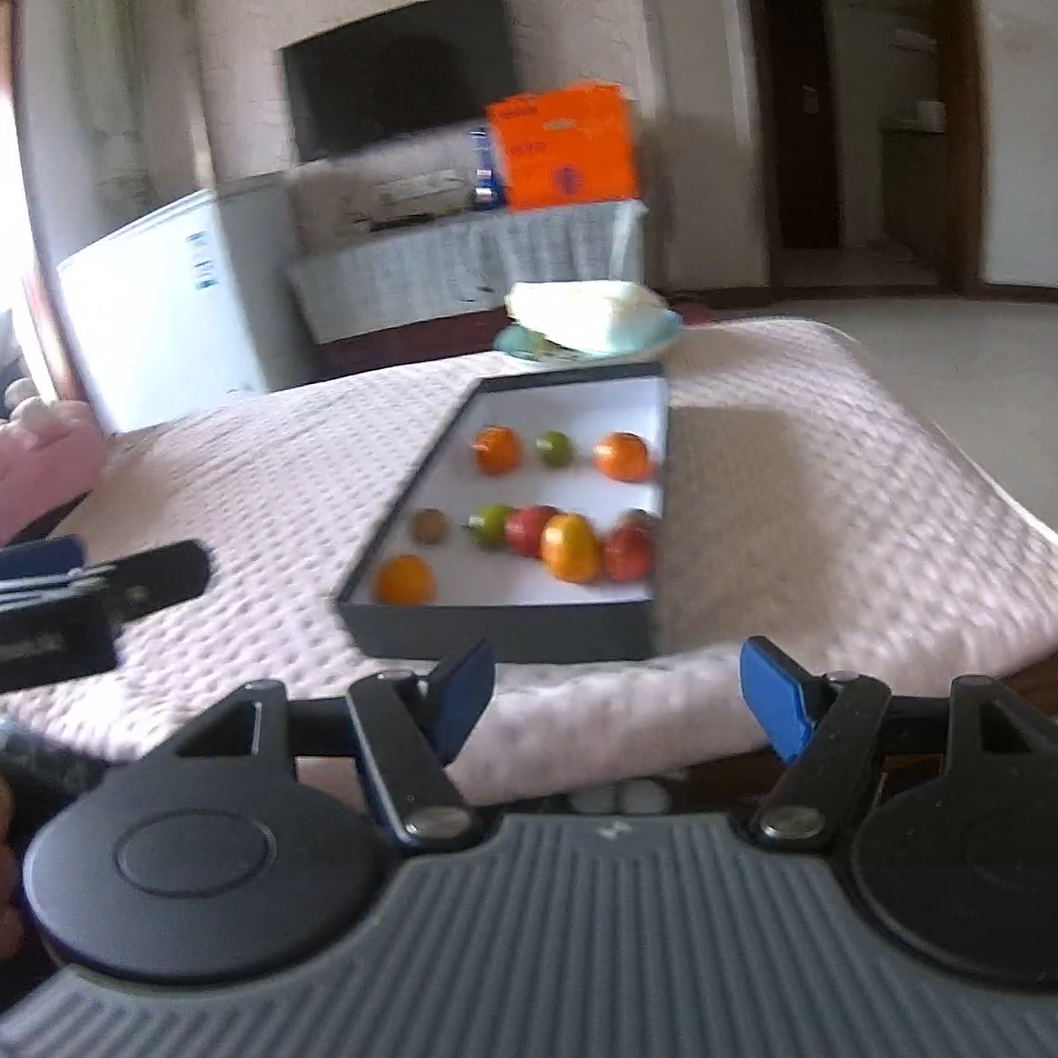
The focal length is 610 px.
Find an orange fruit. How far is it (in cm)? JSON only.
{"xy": [569, 548], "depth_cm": 33.0}
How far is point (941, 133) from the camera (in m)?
2.257
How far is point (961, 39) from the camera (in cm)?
165.1
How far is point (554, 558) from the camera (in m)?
0.333
